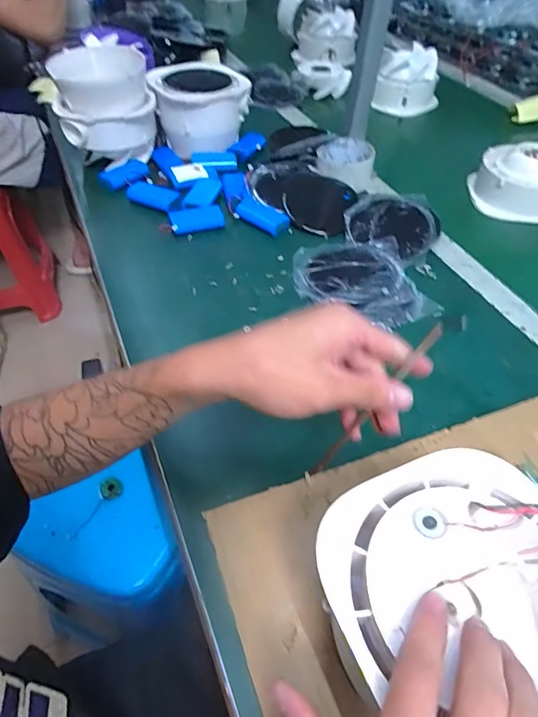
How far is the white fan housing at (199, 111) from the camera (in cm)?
73.5
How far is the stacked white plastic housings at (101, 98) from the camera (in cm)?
65.2
